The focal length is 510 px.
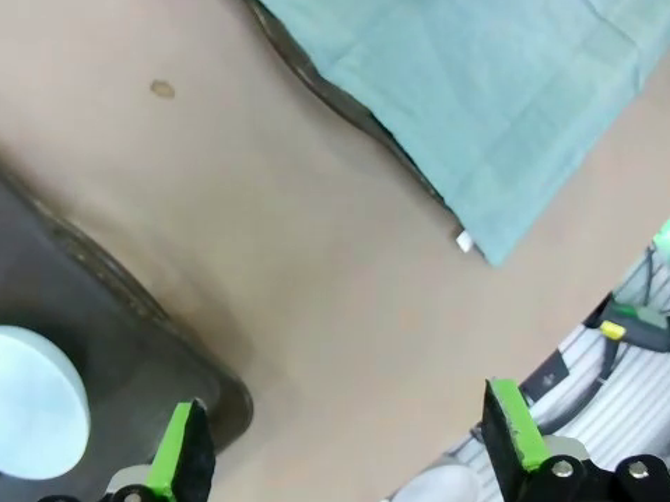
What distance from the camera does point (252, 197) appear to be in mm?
321

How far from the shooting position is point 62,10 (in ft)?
0.86

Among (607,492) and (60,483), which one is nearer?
(607,492)

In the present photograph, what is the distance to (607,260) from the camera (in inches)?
15.37

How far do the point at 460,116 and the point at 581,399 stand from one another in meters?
0.49

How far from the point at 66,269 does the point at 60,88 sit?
119 mm

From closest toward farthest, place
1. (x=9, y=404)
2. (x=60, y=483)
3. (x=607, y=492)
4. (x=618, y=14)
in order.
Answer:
(x=607, y=492), (x=9, y=404), (x=618, y=14), (x=60, y=483)

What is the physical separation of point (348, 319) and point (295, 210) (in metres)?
0.09

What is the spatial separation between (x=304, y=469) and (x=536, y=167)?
0.958 ft

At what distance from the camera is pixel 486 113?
318 millimetres

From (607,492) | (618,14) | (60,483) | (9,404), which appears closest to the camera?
(607,492)

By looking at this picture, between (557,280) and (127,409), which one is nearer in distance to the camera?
(127,409)

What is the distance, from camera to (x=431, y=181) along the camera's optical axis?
1.025 ft

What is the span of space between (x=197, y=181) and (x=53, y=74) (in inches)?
4.65

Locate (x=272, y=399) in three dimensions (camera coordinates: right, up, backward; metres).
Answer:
(-0.046, -0.110, -0.366)

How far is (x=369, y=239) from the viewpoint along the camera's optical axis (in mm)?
344

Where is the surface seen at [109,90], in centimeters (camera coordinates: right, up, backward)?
(-13.9, 9.9, -28.4)

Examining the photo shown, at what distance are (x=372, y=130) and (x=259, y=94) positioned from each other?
0.07m

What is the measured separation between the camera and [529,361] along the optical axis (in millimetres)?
403

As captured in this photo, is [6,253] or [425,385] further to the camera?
[425,385]

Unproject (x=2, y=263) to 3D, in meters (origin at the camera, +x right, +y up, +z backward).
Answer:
(-0.226, -0.011, -0.296)

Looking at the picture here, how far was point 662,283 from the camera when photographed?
1.949 ft

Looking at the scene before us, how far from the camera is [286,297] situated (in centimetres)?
34.5
